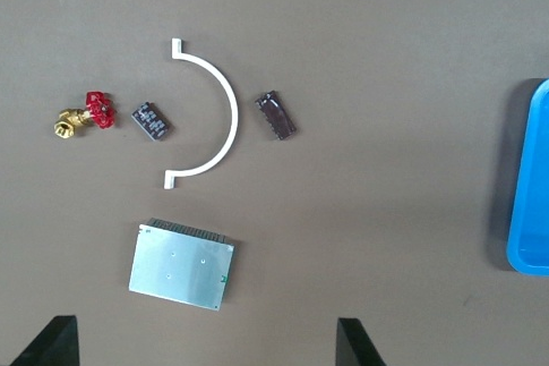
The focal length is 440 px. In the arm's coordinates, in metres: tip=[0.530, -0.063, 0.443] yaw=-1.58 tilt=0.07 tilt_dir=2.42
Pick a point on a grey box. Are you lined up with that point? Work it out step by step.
Grey box: at (181, 262)
Where the gripper would land: (242, 174)
Offset right in the picture ≈ -0.084 m
Offset up in the picture ≈ -0.115 m
Picture right, in the arm's axes = (cos(yaw), sin(yaw)) = (cos(-1.58), sin(-1.58)) = (-0.009, -1.000)
Picture up, in the arm's axes = (-sin(yaw), cos(yaw)) = (1.000, -0.009)
Move = offset right × picture right + offset up × picture up = -0.084 × (-0.009, -1.000) + (-0.115) × (1.000, -0.009) = (-0.114, 0.085) m
Goal = tip + move = (0.530, -0.063) + (-0.114, 0.085) = (0.416, 0.022) m
Distance to move = √((-0.114)² + 0.085²) = 0.142 m
Lined up (within 0.02 m)? 0.142 ≥ 0.02, so no
